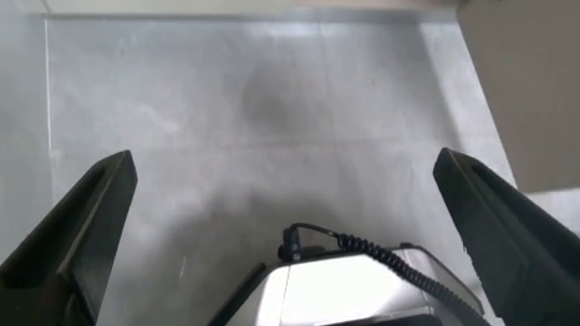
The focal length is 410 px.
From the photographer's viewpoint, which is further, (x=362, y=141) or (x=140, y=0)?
(x=362, y=141)

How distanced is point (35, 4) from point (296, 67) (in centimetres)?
47.8

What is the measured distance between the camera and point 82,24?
736 mm

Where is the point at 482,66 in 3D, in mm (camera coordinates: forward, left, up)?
(830, -372, 187)

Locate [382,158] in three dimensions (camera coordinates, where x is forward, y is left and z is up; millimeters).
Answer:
(879, -193, 9)

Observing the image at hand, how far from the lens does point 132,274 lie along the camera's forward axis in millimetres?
688

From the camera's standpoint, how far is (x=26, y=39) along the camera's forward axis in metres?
0.613

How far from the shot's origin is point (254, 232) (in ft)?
2.519

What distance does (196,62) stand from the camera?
0.791m

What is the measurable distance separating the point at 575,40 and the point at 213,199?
0.639 metres

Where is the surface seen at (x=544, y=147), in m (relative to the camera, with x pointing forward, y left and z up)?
(0.751, -0.446, 0.026)

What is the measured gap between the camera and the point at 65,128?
2.274 ft

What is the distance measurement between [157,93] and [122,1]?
7.08 inches

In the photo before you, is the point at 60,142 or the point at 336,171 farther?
the point at 336,171

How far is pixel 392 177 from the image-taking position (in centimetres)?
87.9

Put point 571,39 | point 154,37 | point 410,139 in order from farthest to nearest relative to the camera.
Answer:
point 410,139
point 154,37
point 571,39

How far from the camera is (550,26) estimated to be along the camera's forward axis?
0.691m

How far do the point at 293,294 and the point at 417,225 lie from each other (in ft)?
1.460

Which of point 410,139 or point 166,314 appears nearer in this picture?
point 166,314

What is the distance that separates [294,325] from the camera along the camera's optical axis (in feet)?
1.701

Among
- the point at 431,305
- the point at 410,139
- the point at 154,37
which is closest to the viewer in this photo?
the point at 431,305

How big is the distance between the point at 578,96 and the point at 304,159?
0.460 metres

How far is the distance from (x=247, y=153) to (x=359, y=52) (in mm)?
339
